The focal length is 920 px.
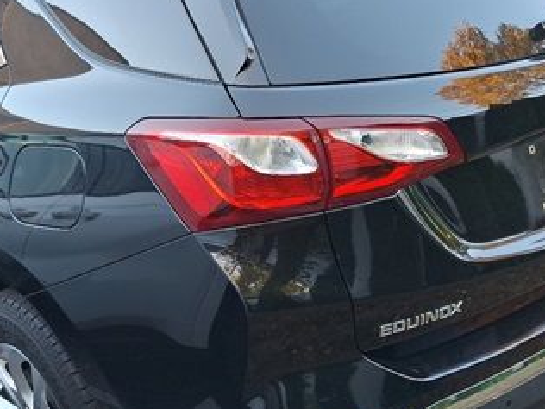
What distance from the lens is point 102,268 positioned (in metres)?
2.06

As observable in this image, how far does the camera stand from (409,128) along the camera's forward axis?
1.94m

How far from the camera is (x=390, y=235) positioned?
194 centimetres

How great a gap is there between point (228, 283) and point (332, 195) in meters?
0.28

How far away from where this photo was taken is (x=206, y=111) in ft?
6.31

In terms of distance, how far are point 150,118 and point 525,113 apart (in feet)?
2.78

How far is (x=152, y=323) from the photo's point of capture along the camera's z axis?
1.99 metres

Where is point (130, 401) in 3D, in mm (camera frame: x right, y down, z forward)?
(-328, 453, 2096)

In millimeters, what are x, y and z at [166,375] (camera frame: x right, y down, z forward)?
(-233, 375, 2002)

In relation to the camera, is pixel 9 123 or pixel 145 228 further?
pixel 9 123

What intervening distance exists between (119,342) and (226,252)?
0.38m

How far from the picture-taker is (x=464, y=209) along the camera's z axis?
2.06m

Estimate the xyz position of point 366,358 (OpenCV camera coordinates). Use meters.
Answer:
(0.20, 0.32, 1.96)

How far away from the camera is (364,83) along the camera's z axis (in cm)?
196

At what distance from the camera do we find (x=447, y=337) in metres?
2.09

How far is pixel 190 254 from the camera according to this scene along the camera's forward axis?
75.1 inches

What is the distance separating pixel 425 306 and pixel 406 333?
7 centimetres

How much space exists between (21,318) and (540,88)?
4.53ft

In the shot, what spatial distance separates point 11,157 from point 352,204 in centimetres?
94

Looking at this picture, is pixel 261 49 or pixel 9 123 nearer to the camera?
pixel 261 49
